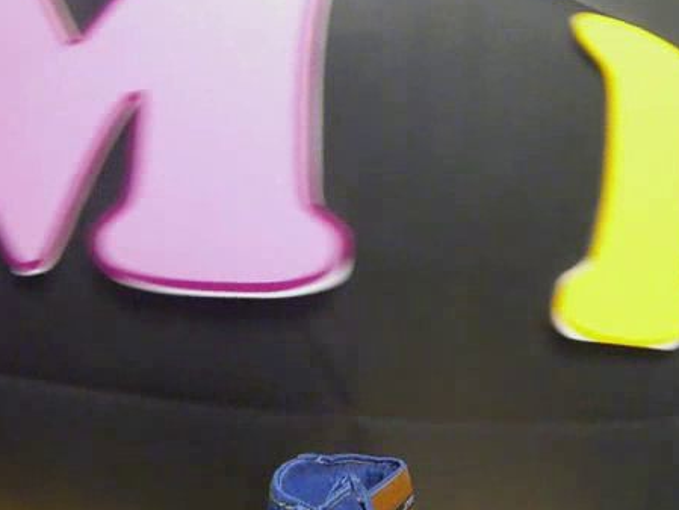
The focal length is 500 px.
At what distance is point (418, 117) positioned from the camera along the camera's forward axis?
27.5 centimetres

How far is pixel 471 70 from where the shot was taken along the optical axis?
269 mm

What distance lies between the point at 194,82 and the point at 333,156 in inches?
3.70

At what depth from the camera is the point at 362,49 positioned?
26.1 centimetres

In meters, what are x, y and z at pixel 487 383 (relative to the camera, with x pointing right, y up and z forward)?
(0.109, -0.101, 0.327)

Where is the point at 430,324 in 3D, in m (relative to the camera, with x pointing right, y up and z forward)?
(0.060, -0.050, 0.311)

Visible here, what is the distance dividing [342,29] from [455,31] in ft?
0.22

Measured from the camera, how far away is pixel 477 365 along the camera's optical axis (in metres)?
0.32

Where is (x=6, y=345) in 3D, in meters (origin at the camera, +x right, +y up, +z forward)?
(-0.243, -0.065, 0.289)

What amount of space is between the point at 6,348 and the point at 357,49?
0.33 meters

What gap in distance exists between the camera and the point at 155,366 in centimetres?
30.3

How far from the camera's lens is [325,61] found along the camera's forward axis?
261mm

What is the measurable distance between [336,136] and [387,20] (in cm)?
9.0

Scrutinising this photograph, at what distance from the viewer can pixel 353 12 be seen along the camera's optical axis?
25.6cm

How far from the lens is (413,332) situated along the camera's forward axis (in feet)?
1.02

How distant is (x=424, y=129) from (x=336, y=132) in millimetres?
51

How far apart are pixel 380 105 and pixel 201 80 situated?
0.10 meters

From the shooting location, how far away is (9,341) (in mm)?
288
